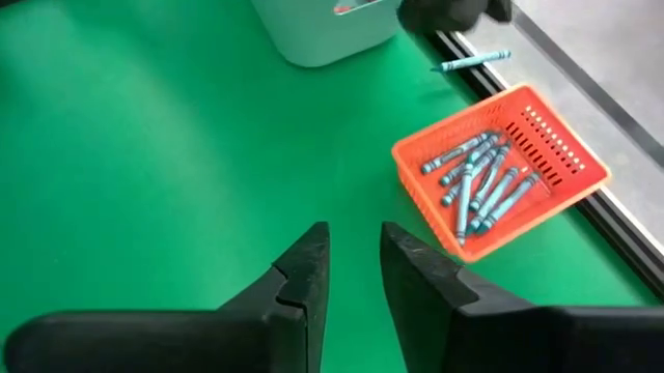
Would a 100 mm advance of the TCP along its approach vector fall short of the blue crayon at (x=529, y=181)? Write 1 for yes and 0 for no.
1
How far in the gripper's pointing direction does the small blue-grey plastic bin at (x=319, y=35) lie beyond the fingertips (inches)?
Measured along the approach axis, the fingertips are short of the small blue-grey plastic bin at (x=319, y=35) by 10.0 in.
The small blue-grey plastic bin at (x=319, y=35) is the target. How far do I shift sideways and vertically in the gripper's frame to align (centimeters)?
In the tool frame, pointing the fingers straight at the small blue-grey plastic bin at (x=319, y=35) calls for a shift of 2.0 cm to the left and 7.6 cm up.
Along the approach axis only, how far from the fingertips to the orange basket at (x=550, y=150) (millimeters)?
Ignoring sideways offset, the orange basket at (x=550, y=150) is ahead of the fingertips along the approach axis by 210 mm.
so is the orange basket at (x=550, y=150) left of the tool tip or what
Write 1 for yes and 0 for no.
0
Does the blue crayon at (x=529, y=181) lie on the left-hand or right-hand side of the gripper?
The lateral correction needed for the blue crayon at (x=529, y=181) is to the right.
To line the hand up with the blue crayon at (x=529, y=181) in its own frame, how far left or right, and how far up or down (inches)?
In the end effector's frame, pointing the fingers straight at the blue crayon at (x=529, y=181) calls for a shift of 7.2 in to the right and 2.2 in down.
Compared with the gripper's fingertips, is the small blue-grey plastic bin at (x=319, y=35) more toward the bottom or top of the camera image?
The small blue-grey plastic bin at (x=319, y=35) is nearer the top of the camera image than the gripper's fingertips.
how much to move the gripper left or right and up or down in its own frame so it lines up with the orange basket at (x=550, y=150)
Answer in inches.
To line the gripper up with the orange basket at (x=550, y=150) in its own frame, it should move 7.8 in to the right and 1.0 in down.
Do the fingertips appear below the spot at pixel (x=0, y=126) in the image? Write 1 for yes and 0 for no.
1.
